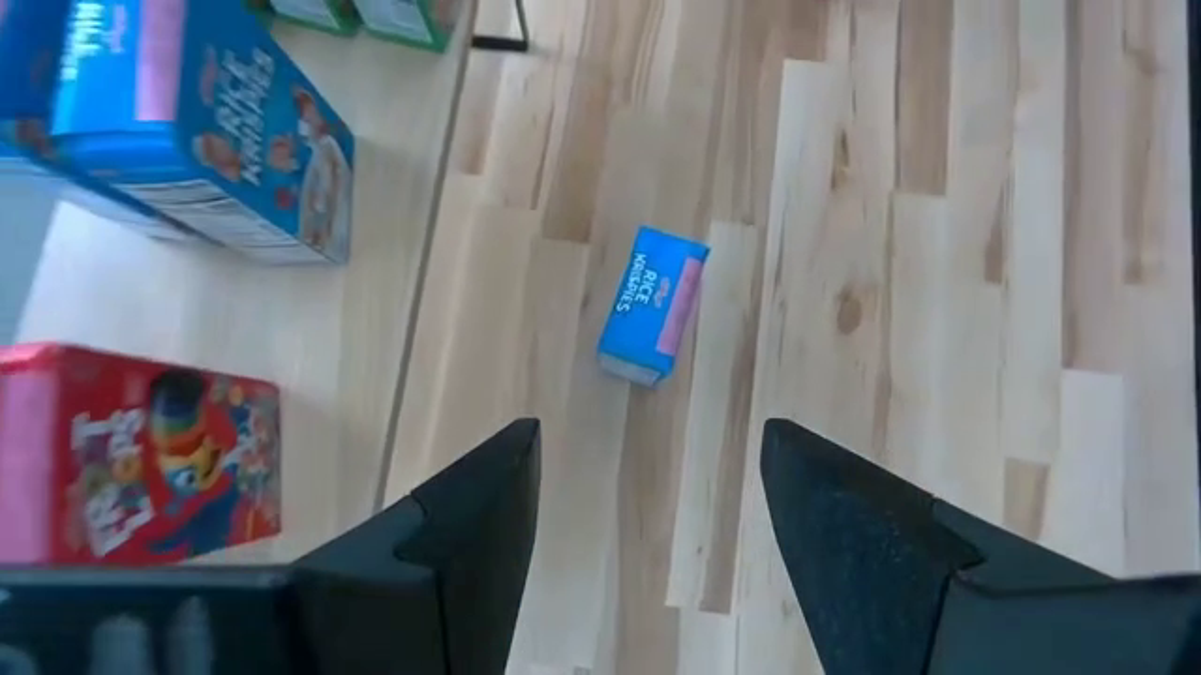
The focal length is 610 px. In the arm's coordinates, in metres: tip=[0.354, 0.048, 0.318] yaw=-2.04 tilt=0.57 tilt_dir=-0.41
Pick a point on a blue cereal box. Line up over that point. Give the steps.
Blue cereal box: pixel (661, 282)
Going straight down, the gripper lands at: (641, 469)
Gap right in the picture ≈ 0.012 m
Gap up in the picture ≈ 0.097 m
Picture right, in the arm's axes = (cos(yaw), sin(yaw)) = (cos(-2.04), sin(-2.04)) = (-0.452, -0.892)
Picture up, in the arm's axes = (-sin(yaw), cos(yaw)) = (0.892, -0.452)
Move = gap right × picture right + gap up × picture up = 0.012 × (-0.452, -0.892) + 0.097 × (0.892, -0.452) = (0.081, -0.055) m
Target = tip + move = (0.354, 0.048) + (0.081, -0.055) = (0.435, -0.007) m
Distance to move = √(0.081² + (-0.055)²) = 0.098 m
Lined up already (within 0.02 m)? 0.098 ≥ 0.02, so no
